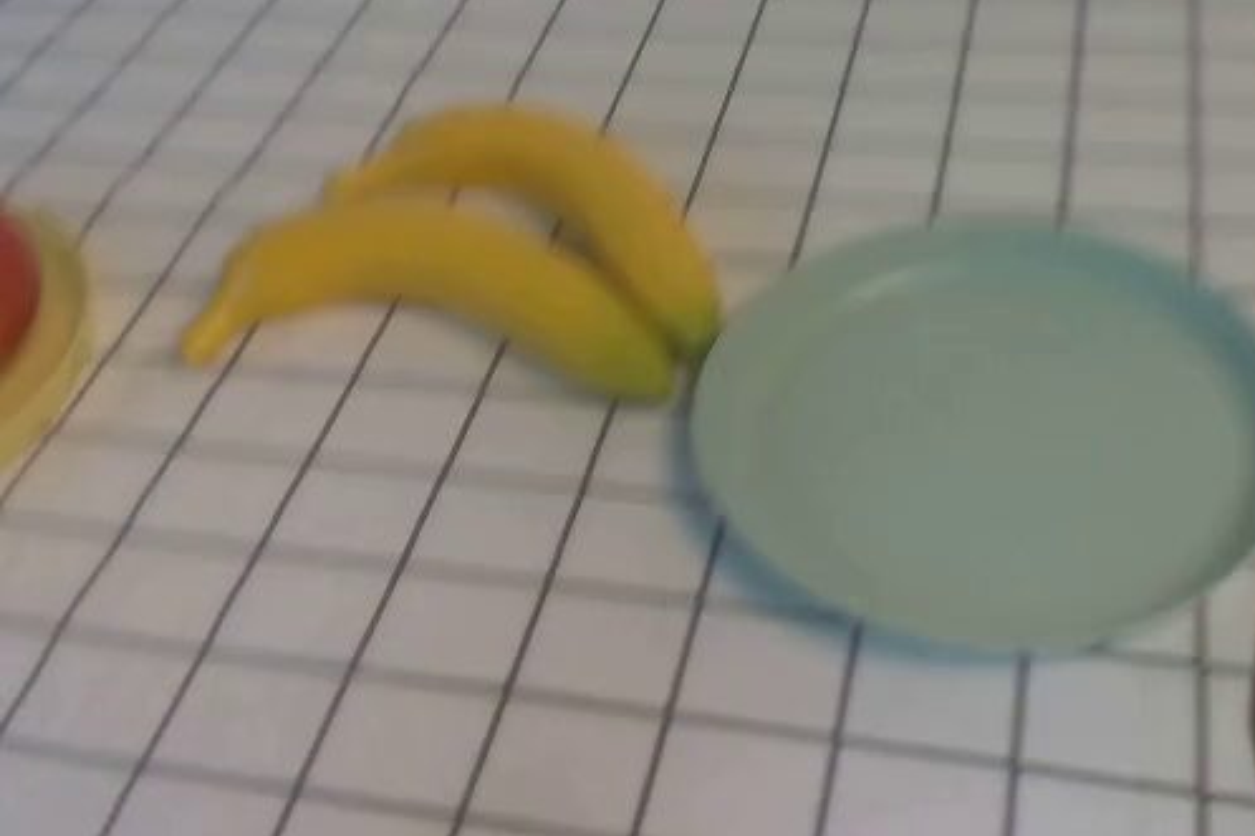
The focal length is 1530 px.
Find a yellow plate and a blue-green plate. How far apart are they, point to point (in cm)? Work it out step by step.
Yellow plate: at (36, 382), depth ≈ 53.8 cm
Blue-green plate: at (996, 438), depth ≈ 51.5 cm
Offset in the image plane ≈ 33.2 cm
Depth offset = 53.8 − 51.5 = 2.3 cm
Total distance = √(offset in the image plane² + depth offset²) = √(33.2² + 2.3²) = 33.3 cm
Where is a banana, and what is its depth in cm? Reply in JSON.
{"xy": [531, 150], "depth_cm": 60.7}
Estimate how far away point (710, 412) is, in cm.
52.3
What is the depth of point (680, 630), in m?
0.472
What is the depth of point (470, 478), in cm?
53.0
